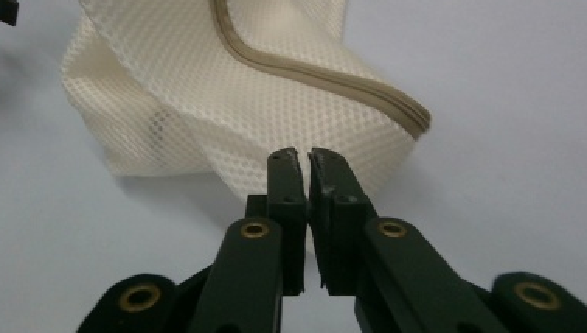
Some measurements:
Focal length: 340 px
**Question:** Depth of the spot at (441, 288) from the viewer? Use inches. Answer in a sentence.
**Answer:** The camera is separated from the spot at (441, 288) by 2.2 in.

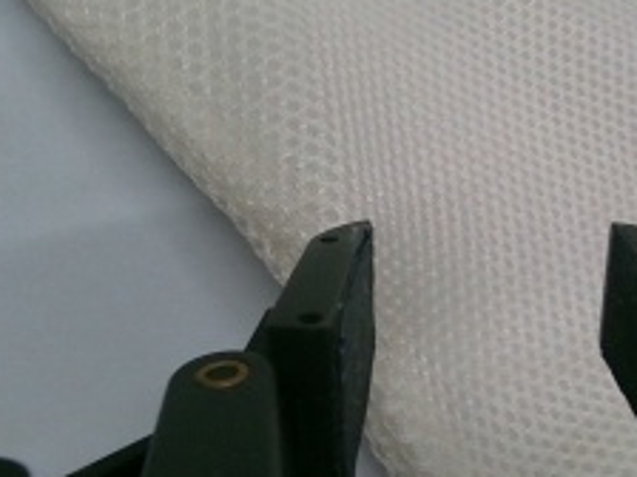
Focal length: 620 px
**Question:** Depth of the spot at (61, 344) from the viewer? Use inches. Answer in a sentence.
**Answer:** The camera is separated from the spot at (61, 344) by 5.4 in.

